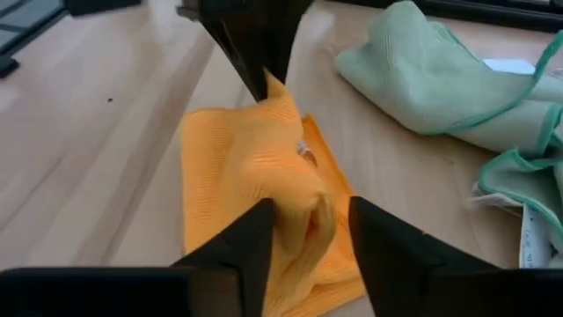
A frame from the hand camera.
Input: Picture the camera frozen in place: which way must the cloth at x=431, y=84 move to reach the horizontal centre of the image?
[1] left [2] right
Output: 1
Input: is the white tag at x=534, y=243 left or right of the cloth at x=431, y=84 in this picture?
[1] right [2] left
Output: 1
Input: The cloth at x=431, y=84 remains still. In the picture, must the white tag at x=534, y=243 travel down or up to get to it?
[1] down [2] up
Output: 2
